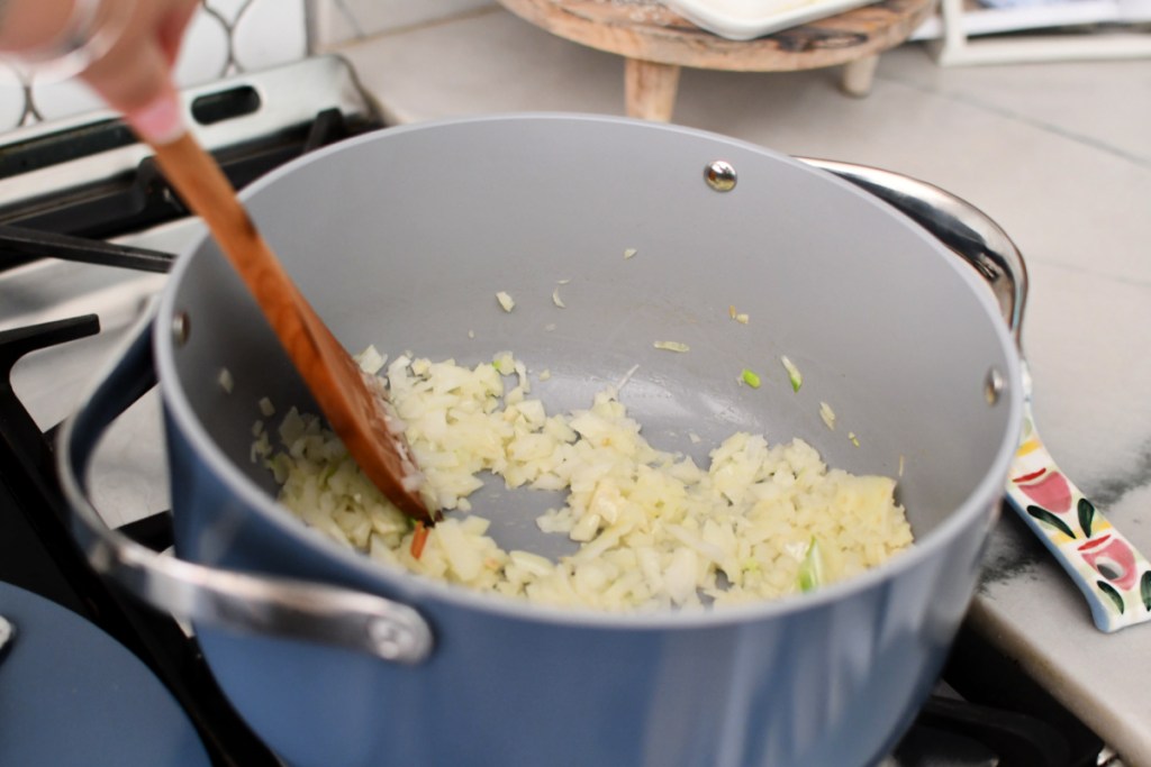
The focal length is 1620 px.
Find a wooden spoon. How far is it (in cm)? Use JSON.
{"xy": [298, 328], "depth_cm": 55.4}
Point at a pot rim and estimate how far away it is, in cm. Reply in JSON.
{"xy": [581, 615], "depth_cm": 43.7}
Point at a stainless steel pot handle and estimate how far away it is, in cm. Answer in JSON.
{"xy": [211, 583], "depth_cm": 44.3}
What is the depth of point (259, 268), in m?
0.536
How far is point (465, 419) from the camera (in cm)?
69.8
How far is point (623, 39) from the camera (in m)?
0.746
